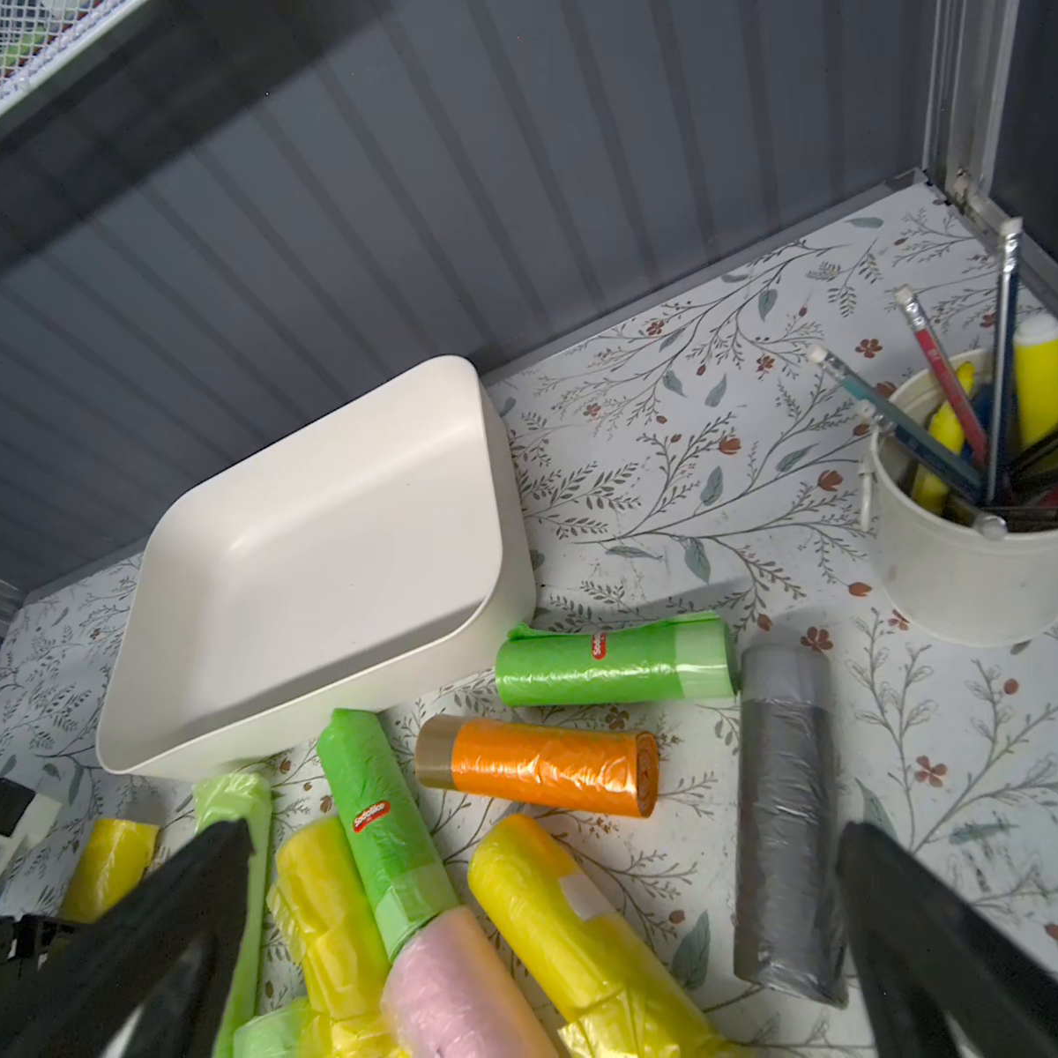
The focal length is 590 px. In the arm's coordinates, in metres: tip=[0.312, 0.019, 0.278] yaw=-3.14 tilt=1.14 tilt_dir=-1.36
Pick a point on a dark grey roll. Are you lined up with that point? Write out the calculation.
Dark grey roll: at (788, 931)
Going straight down, the gripper lands at: (760, 942)
Gap right in the image: about 0.013 m
Gap up in the image: about 0.003 m
Image right, in the arm's axes = (cos(yaw), sin(yaw)) = (cos(-3.14), sin(-3.14)) = (-1.000, -0.002)
Image up, in the arm's axes = (-sin(yaw), cos(yaw)) = (0.002, -1.000)
Move = gap right * image right + gap up * image up = 0.013 * (-1.000, -0.002) + 0.003 * (0.002, -1.000) = (-0.013, -0.003) m
Target = tip + move = (0.312, 0.019) + (-0.013, -0.003) = (0.299, 0.016) m
Distance to move = sqrt((-0.013)^2 + (-0.003)^2) = 0.013 m
Lined up (within 0.02 m)? 0.013 < 0.02, so yes
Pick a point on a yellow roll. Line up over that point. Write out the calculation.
Yellow roll: at (629, 1011)
Going straight down, the gripper lands at: (760, 942)
Gap right in the image: about -0.059 m
Gap up in the image: about -0.024 m
Image right, in the arm's axes = (cos(yaw), sin(yaw)) = (cos(-3.14), sin(-3.14)) = (-1.000, -0.002)
Image up, in the arm's axes = (-sin(yaw), cos(yaw)) = (0.002, -1.000)
Move = gap right * image right + gap up * image up = -0.059 * (-1.000, -0.002) + (-0.024) * (0.002, -1.000) = (0.059, 0.024) m
Target = tip + move = (0.312, 0.019) + (0.059, 0.024) = (0.371, 0.043) m
Distance to move = sqrt(0.059^2 + 0.024^2) = 0.064 m
Lined up to begin with (within 0.02 m)? 0.064 >= 0.02, so no
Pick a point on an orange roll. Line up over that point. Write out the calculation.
Orange roll: at (517, 762)
Going straight down, the gripper lands at: (760, 942)
Gap right in the image: about -0.120 m
Gap up in the image: about 0.083 m
Image right, in the arm's axes = (cos(yaw), sin(yaw)) = (cos(-3.14), sin(-3.14)) = (-1.000, -0.002)
Image up, in the arm's axes = (-sin(yaw), cos(yaw)) = (0.002, -1.000)
Move = gap right * image right + gap up * image up = -0.120 * (-1.000, -0.002) + 0.083 * (0.002, -1.000) = (0.120, -0.083) m
Target = tip + move = (0.312, 0.019) + (0.120, -0.083) = (0.432, -0.064) m
Distance to move = sqrt(0.120^2 + (-0.083)^2) = 0.146 m
Lined up to begin with (within 0.02 m)? 0.146 >= 0.02, so no
